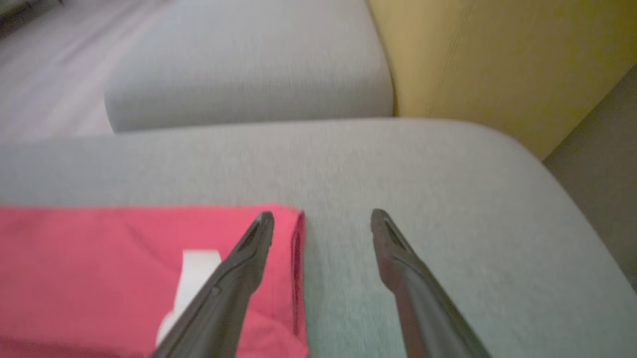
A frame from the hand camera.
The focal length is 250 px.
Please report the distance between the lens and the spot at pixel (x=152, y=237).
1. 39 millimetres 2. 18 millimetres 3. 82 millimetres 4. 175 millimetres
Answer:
4.
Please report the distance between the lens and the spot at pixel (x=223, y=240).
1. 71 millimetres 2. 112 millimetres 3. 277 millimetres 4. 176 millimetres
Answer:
4.
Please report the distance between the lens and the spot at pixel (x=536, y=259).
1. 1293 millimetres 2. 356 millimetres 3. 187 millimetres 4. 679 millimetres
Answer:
3.
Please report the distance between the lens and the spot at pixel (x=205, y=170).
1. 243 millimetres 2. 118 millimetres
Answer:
1.
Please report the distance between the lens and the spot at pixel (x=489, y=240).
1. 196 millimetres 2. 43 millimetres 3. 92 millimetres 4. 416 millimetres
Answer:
1.
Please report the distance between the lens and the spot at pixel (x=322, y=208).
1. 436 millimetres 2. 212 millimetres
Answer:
2.
